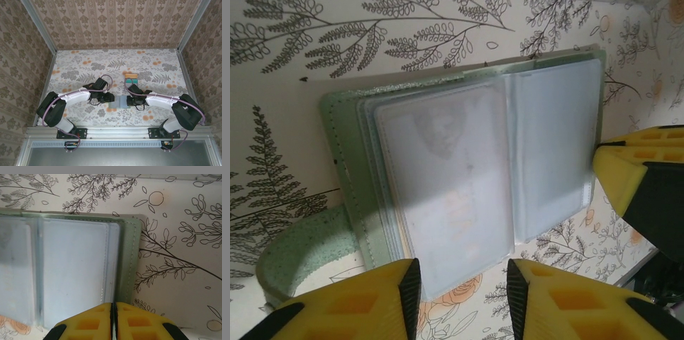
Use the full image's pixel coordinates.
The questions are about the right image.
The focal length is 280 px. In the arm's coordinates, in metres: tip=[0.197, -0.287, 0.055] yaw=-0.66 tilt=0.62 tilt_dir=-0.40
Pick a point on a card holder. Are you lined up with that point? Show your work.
Card holder: pixel (343, 142)
Spot straight below the gripper: (418, 230)
Offset right in the picture ≈ -0.024 m
Offset up in the picture ≈ 0.042 m
Picture right, in the arm's axes = (cos(yaw), sin(yaw)) = (cos(-0.66), sin(-0.66)) = (0.790, -0.613)
Picture up, in the arm's axes = (-sin(yaw), cos(yaw)) = (0.613, 0.790)
Move = offset right × picture right + offset up × picture up = -0.024 × (0.790, -0.613) + 0.042 × (0.613, 0.790) = (0.007, 0.048) m
Goal = tip + move = (0.197, -0.287) + (0.007, 0.048) = (0.204, -0.239) m
Distance to move = √(0.007² + 0.048²) = 0.049 m
Lined up (within 0.02 m)? 0.049 ≥ 0.02, so no
